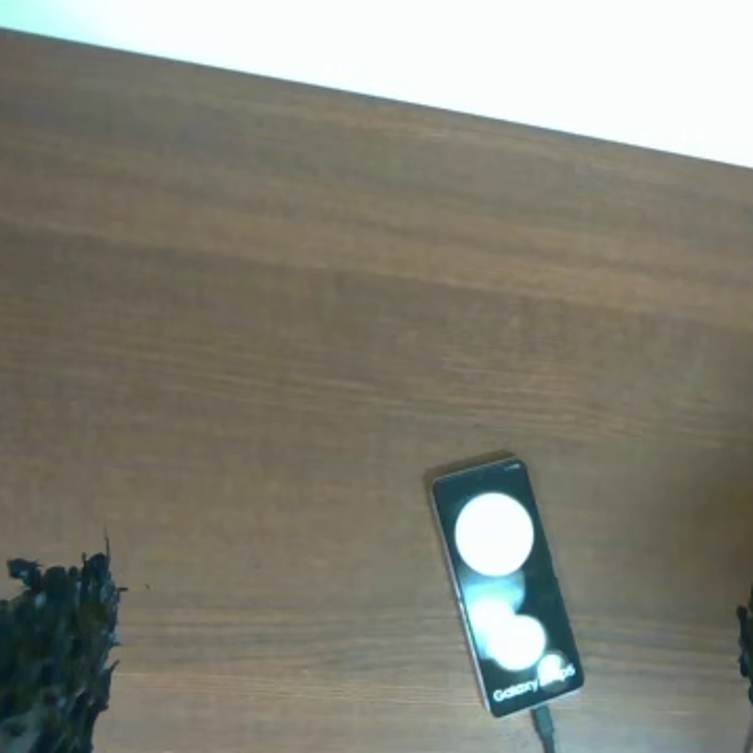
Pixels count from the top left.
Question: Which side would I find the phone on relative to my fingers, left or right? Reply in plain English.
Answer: Easy: right.

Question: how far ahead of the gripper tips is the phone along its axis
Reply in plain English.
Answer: Approximately 29.9 centimeters.

